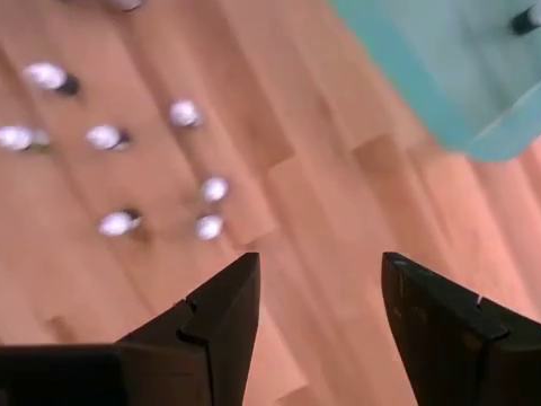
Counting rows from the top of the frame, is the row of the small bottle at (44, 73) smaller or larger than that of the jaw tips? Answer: smaller
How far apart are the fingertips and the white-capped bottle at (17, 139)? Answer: 272 mm
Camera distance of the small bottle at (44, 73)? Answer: 264 mm
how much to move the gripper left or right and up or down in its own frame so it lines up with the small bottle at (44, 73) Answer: 188 mm to the left / 52 mm up
